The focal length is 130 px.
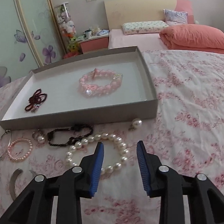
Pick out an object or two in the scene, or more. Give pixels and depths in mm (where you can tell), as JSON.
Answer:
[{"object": "floral bedspread", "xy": [213, 107], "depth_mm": 160}, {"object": "white pearl bracelet", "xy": [104, 136]}, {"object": "shallow grey tray", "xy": [79, 115], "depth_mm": 167}, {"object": "pink bracelet", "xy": [99, 84]}]

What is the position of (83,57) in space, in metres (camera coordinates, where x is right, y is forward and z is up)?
(-0.079, 0.313, 0.145)

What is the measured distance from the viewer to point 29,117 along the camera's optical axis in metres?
0.174

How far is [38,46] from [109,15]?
117.0 cm

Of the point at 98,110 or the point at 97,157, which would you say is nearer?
the point at 97,157

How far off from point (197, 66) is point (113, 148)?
271mm

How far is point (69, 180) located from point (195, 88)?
23.5 cm

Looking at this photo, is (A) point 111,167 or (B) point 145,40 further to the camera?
(B) point 145,40

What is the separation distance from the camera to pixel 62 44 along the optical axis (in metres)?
1.972

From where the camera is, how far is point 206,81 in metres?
0.204

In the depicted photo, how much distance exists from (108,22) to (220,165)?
86.65 inches

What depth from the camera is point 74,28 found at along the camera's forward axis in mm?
1735

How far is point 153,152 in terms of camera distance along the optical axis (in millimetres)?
139

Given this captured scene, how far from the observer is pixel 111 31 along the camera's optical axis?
5.672 ft

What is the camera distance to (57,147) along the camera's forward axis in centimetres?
16.9

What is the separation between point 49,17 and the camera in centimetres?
147.1

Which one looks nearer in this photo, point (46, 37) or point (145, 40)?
point (145, 40)

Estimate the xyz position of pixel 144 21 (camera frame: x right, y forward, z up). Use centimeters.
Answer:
(49.2, 163.9, 146.5)
